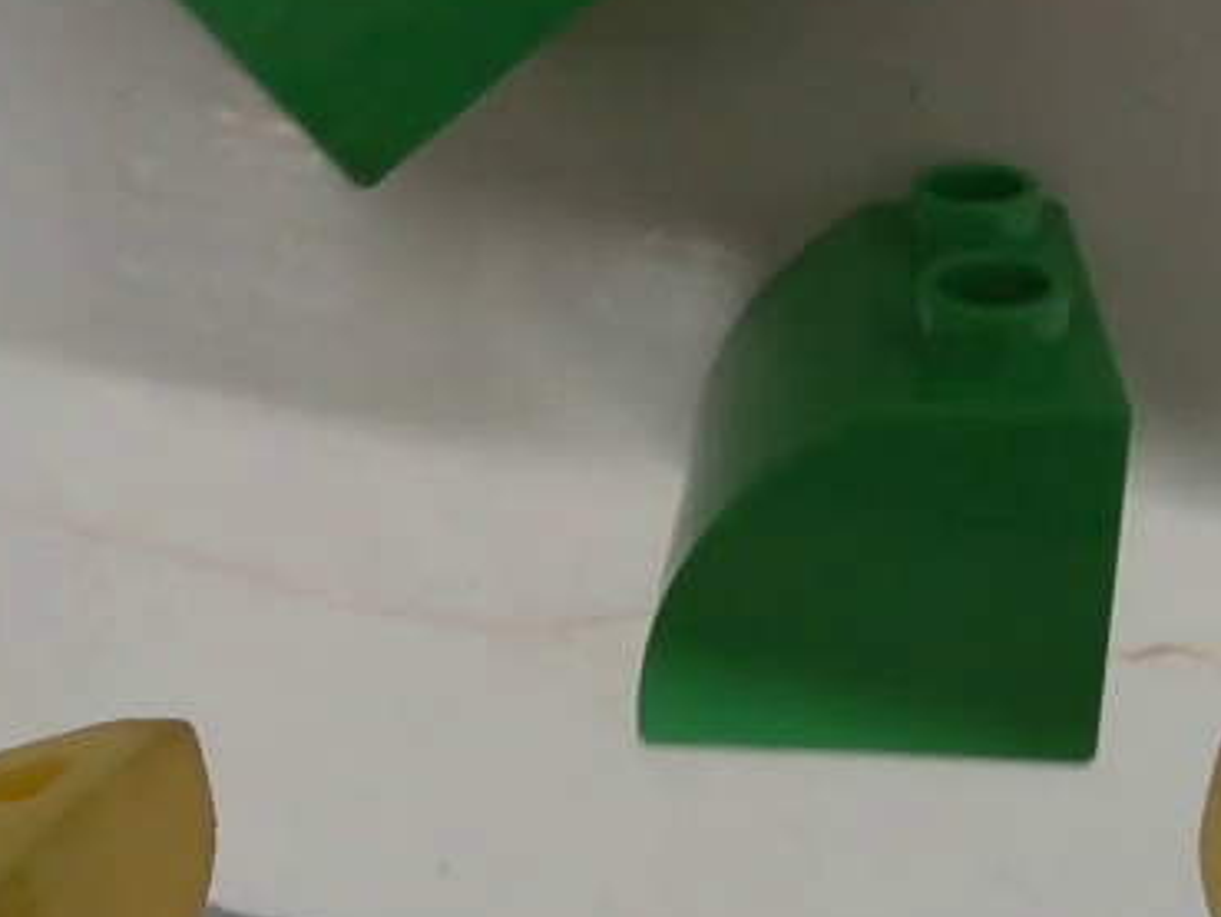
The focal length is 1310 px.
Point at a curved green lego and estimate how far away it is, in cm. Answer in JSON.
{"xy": [914, 524], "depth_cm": 8.0}
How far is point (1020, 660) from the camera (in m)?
0.084
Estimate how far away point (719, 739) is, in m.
0.090
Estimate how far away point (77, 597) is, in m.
0.137
